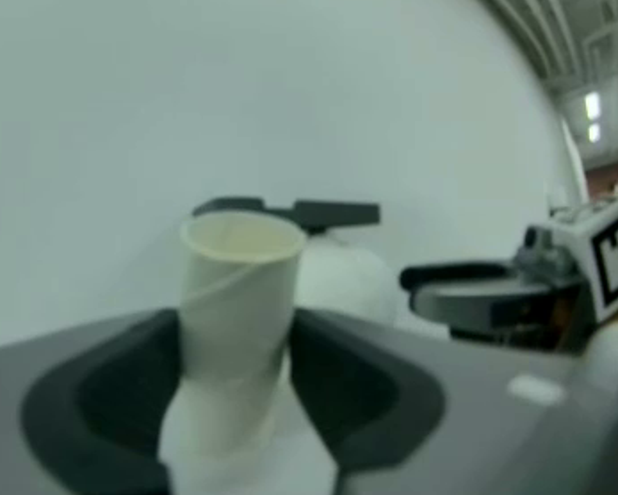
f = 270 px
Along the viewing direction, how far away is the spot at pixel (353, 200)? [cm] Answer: 37.6 cm
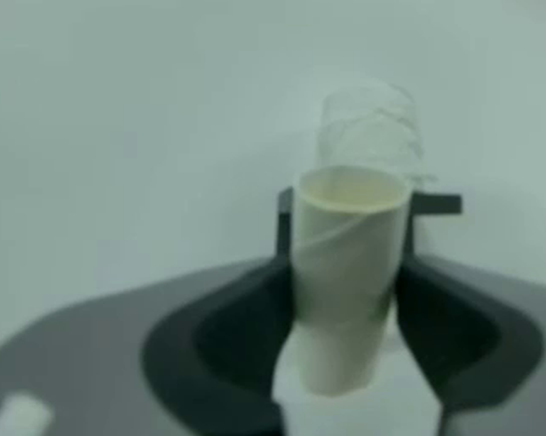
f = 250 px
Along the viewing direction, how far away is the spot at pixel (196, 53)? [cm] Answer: 26.5 cm
